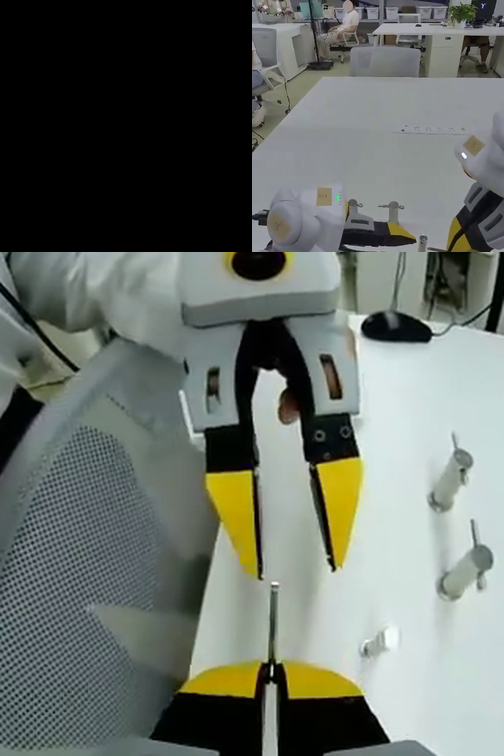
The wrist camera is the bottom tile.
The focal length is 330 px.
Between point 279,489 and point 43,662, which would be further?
point 279,489

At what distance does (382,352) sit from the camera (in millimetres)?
403

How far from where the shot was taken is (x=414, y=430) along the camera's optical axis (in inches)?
12.66

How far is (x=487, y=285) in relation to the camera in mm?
1244

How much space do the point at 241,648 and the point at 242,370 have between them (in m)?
0.193

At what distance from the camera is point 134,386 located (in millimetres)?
268

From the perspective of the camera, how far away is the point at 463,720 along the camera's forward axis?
0.170 meters

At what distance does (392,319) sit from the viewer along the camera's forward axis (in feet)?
1.326

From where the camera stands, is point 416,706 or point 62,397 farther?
point 62,397

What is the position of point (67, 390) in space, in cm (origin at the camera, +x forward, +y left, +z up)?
(22.0, 14.4, 8.9)

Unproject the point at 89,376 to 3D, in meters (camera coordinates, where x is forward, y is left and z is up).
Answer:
(0.232, 0.130, 0.103)

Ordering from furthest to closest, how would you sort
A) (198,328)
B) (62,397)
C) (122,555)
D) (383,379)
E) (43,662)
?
(383,379), (122,555), (62,397), (43,662), (198,328)

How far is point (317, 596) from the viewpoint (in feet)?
0.816

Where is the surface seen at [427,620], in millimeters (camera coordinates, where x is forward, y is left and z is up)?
(220, -136, -89)

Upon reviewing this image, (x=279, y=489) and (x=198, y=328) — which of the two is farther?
(x=279, y=489)

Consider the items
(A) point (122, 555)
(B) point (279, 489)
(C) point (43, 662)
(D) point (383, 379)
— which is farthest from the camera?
(D) point (383, 379)

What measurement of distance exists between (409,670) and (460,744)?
80mm

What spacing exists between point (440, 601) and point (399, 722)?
3.94 inches

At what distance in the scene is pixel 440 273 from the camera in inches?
62.30

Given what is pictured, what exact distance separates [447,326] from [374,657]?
20.55 inches

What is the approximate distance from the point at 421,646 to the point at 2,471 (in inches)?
12.91

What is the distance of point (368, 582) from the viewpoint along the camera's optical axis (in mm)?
247

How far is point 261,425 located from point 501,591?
293 millimetres
